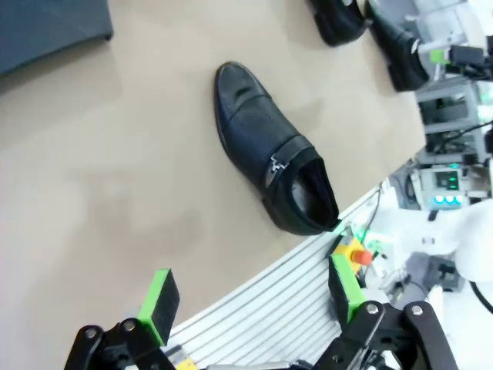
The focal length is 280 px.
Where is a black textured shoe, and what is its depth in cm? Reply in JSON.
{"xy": [276, 157], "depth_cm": 35.1}
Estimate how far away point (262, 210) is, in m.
0.43
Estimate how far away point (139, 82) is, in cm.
33.3
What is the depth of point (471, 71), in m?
0.32
